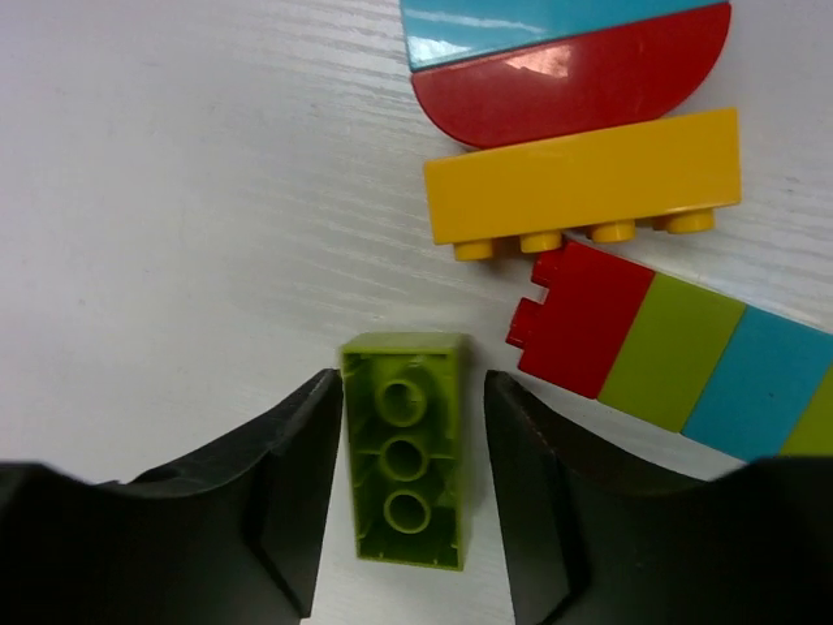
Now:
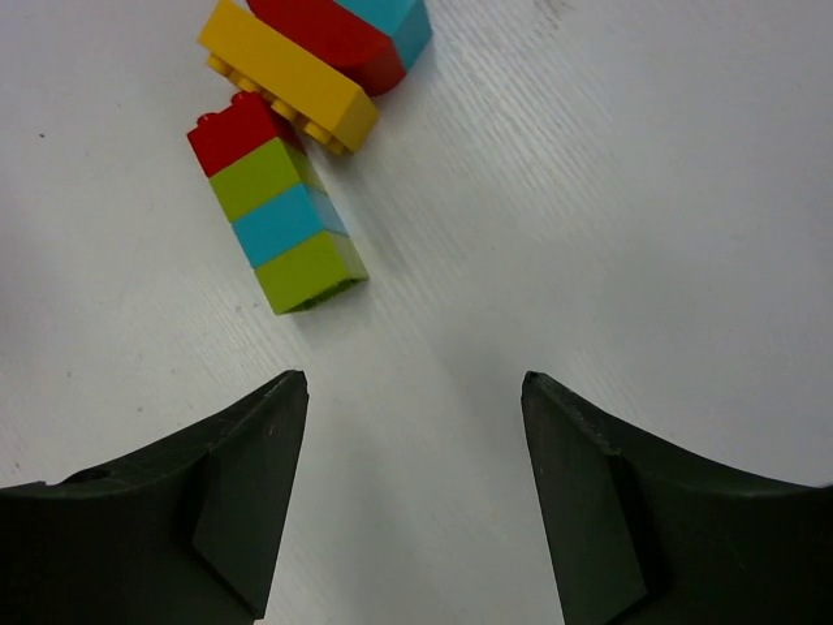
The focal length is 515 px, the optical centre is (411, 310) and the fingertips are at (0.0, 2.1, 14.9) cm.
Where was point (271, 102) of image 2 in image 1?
[586, 237]
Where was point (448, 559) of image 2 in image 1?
out of view
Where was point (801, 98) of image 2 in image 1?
out of view
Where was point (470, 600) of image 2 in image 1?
out of view
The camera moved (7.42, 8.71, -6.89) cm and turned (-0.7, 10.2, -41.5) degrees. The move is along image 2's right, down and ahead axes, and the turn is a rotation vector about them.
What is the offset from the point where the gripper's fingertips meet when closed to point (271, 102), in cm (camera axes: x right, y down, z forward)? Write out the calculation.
Match in image 1: (586, 237)
Lens distortion: small
Without the rotation = (586, 237) rotated by (0.7, -10.2, 41.5) degrees = (502, 332)
Shift in x = 502 − 271 = 231 px
Pixels from centre = 502 − 411 = 91 px
Depth = (focal length × move right − pixels from centre × move ahead) / shift = (515 × 7.42 − 91 × (-6.89)) / 231 = (3821.3 − (-626.99)) / 231 = 4448.29 / 231 = 19.3 cm
Right of the camera = (x − centre x) × depth / focal length = (271 − 411) × 19.3 / 515 = -5.2 cm
Down from the camera = (y − centre y) × depth / focal length = (102 − 310) × 19.3 / 515 = -7.8 cm
Offset = (right, down, depth) − fingertips = (-5.2, -7.8, 19.3) − (0.0, 2.1, 14.9) = (-5.2, -9.9, 4.4) cm
Between the fingers? no
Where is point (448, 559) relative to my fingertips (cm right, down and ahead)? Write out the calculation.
Match in image 1: out of view, so can't triangulate
Depth ≈ 21.2 cm
Right of the camera = (x − centre x) × depth / focal length = (448 − 411) × 21.2 / 515 = 1.5 cm
Down from the camera = (y − centre y) × depth / focal length = (559 − 310) × 21.2 / 515 = 10.3 cm
Offset = (right, down, depth) − fingertips = (1.5, 10.3, 21.2) − (0.0, 2.1, 14.9) = (1.5, 8.2, 6.3) cm
Between the fingers? no
